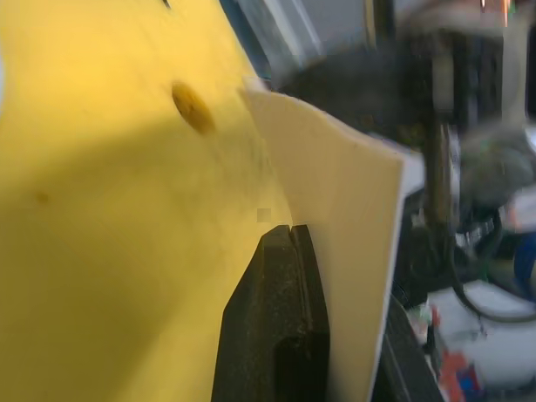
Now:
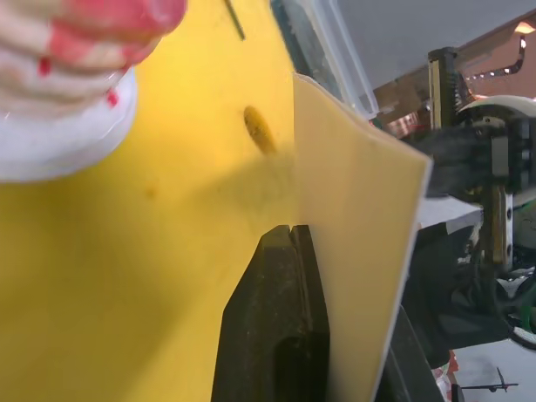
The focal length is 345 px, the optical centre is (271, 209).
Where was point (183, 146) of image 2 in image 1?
[88, 135]
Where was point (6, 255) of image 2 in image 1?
out of view
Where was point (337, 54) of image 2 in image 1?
[283, 17]
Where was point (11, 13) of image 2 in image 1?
out of view
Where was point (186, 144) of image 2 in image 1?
[93, 132]
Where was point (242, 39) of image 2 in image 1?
[165, 5]
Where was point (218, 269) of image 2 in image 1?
[145, 273]
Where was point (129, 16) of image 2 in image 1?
out of view
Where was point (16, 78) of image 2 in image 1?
out of view
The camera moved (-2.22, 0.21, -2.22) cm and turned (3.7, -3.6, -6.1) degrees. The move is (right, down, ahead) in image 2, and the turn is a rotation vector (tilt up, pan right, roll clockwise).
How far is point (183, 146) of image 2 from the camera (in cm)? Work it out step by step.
Match in image 1: (88, 135)
Lens distortion: small
With the camera's turn undone = (88, 135) rotated by (-3.7, 3.6, 6.1) degrees = (124, 143)
Shift in x = 124 - 183 = -59 px
Pixels from centre = 124 - 271 = -147 px
Depth = (focal length * move right - pixels from centre * move ahead) / shift = (345 * (-2.22) - (-147) * (-2.22)) / (-59) = (-765.9 - 326.34) / (-59) = -1092.24 / (-59) = 18.5 cm
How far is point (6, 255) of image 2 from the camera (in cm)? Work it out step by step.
Match in image 1: out of view, so can't triangulate
Depth by eye ≈ 10.2 cm
